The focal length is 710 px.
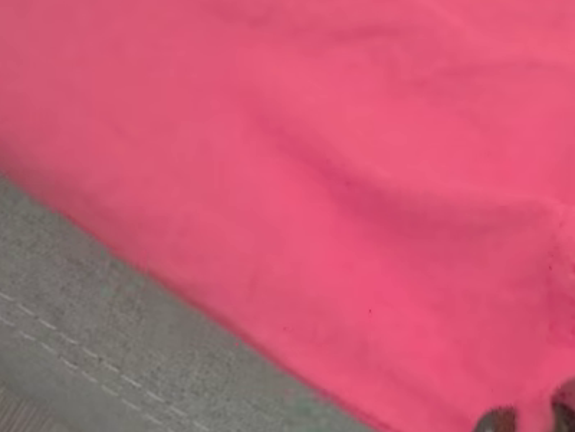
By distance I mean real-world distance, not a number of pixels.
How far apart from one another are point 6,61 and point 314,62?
75 millimetres

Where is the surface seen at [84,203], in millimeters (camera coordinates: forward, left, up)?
(189, 45, 1)

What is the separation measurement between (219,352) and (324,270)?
51mm

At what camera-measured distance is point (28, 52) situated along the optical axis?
0.207 meters

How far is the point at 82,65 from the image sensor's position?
0.663ft

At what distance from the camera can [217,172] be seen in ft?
0.595

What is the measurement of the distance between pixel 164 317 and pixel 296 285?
56mm

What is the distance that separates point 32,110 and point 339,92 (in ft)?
0.241

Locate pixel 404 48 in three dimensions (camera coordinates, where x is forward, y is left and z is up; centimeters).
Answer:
(17.7, -2.8, 3.9)

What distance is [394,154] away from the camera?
0.166 metres

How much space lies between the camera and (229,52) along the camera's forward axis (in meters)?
0.192

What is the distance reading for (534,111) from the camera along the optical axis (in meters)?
0.161

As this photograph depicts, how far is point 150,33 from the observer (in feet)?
0.656

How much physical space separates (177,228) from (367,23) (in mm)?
65

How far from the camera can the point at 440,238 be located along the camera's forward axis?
0.152m

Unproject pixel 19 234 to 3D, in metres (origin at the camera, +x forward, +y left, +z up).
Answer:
(0.227, 0.070, -0.007)

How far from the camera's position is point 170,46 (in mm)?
197
